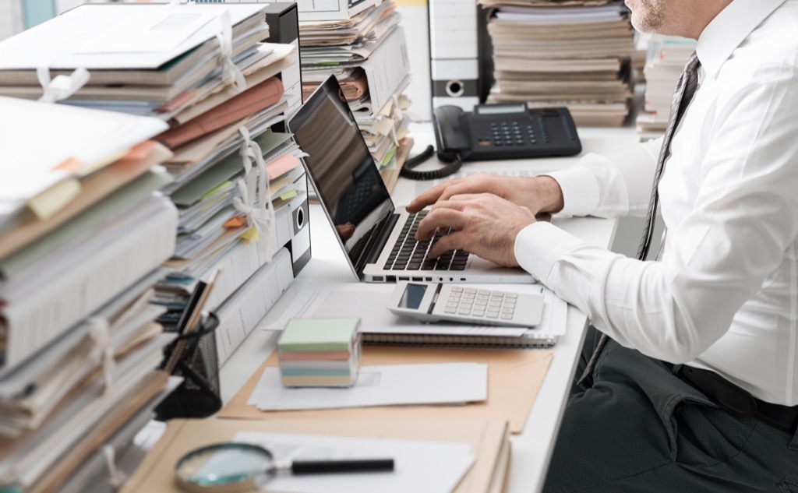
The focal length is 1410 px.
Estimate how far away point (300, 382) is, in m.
1.44
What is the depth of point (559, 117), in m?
2.24
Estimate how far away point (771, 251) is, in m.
1.47
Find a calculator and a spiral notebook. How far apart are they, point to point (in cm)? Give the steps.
Calculator: pixel (466, 304), depth ≈ 154.5 cm
Spiral notebook: pixel (413, 328), depth ≈ 152.2 cm
Offset across the image ≈ 6.3 cm
Depth offset = 154.5 - 152.2 = 2.3 cm
Straight-line distance = √(offset across the image² + depth offset²) = √(6.3² + 2.3²) = 6.7 cm
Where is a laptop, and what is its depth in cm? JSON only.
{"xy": [373, 202], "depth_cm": 181.4}
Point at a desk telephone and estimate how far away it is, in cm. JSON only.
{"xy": [498, 135], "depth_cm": 219.5}
